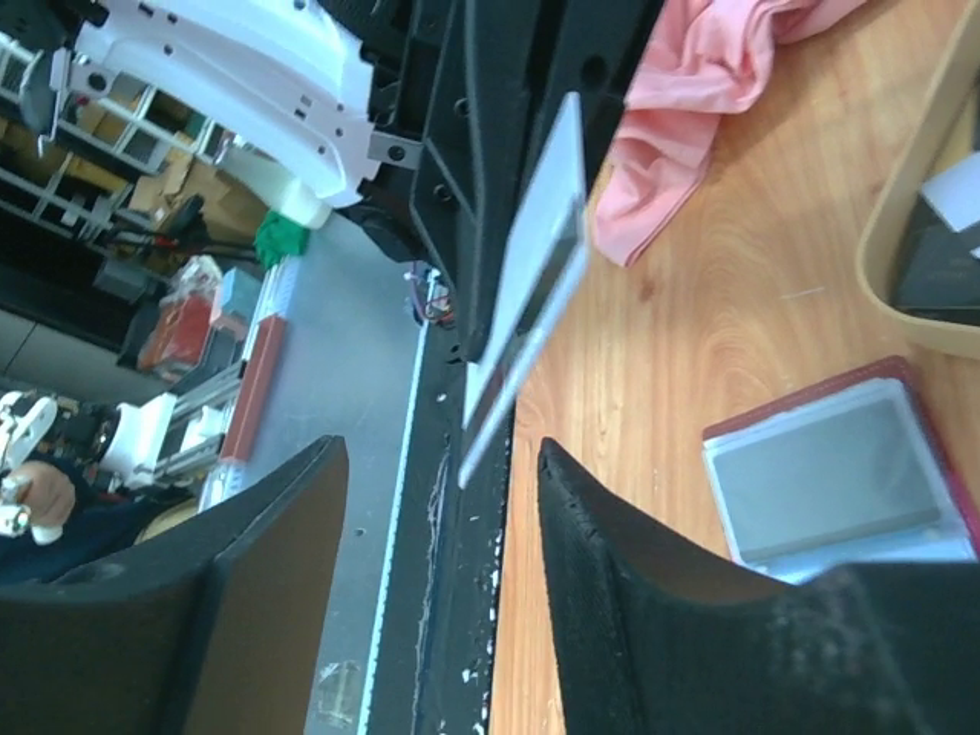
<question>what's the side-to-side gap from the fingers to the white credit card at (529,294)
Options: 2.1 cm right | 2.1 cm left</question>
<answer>2.1 cm right</answer>
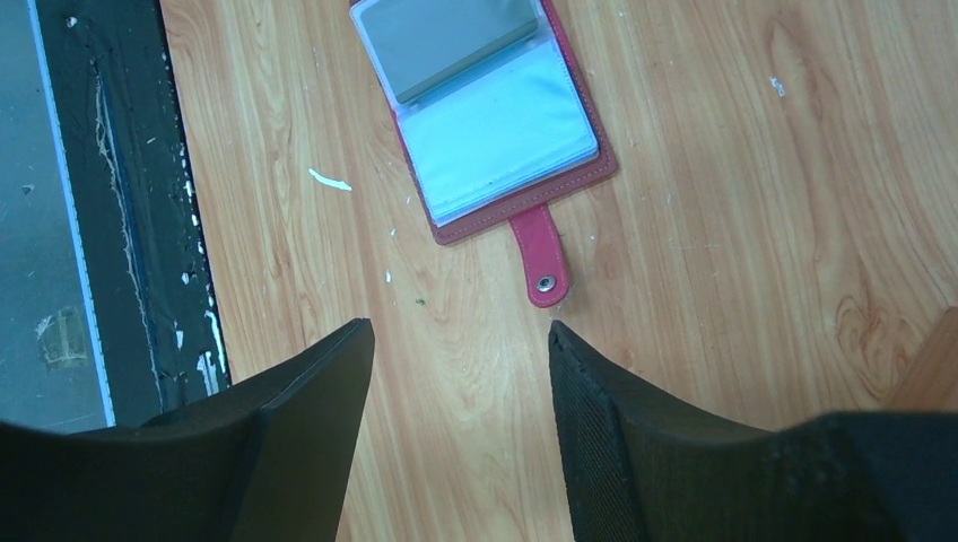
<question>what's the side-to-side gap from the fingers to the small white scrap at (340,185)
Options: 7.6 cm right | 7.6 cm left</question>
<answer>7.6 cm left</answer>
